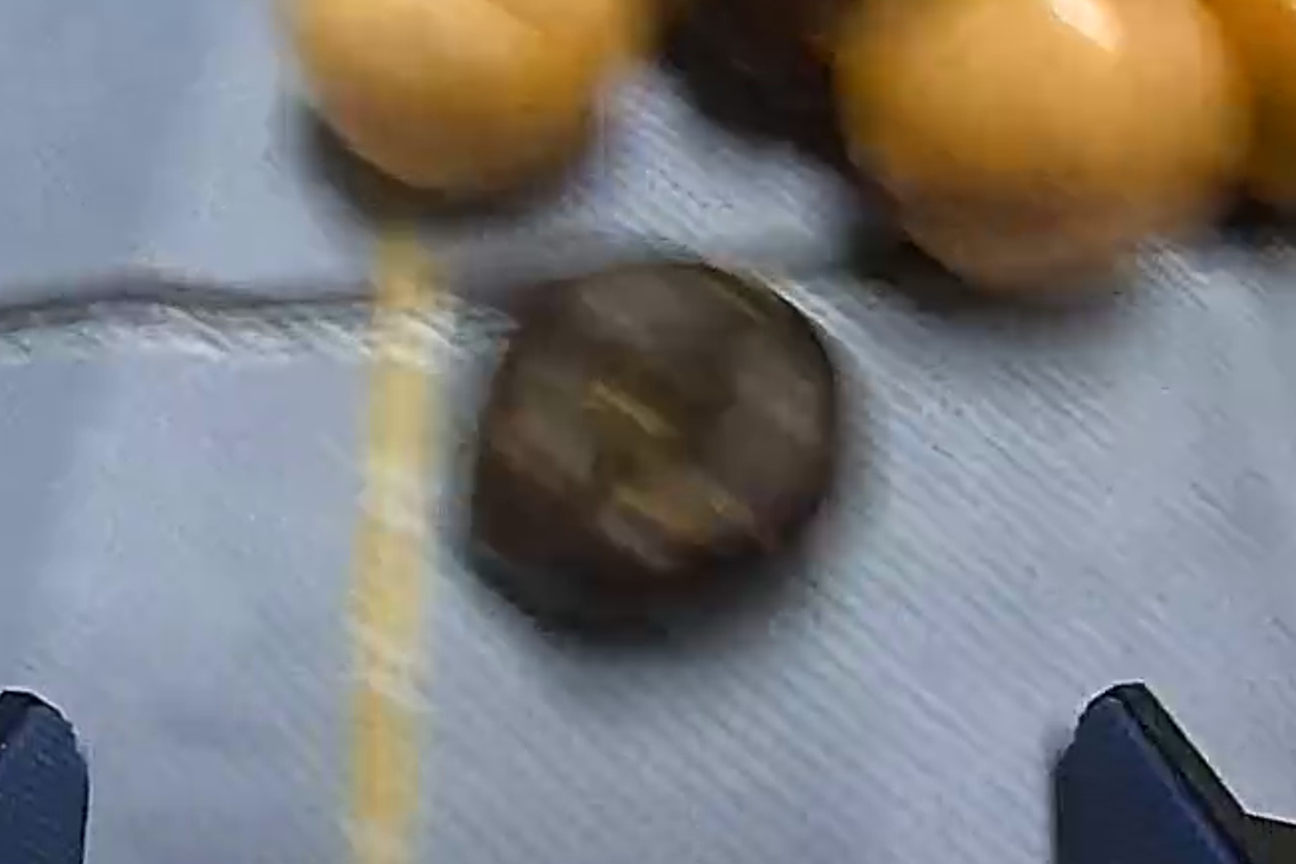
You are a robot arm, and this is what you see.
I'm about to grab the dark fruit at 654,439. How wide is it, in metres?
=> Looks like 0.035 metres.
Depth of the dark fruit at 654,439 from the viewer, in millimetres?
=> 115 millimetres or so.
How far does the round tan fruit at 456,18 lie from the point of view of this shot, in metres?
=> Somewhere near 0.137 metres.
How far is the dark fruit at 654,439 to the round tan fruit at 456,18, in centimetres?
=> Just about 5.6 centimetres.
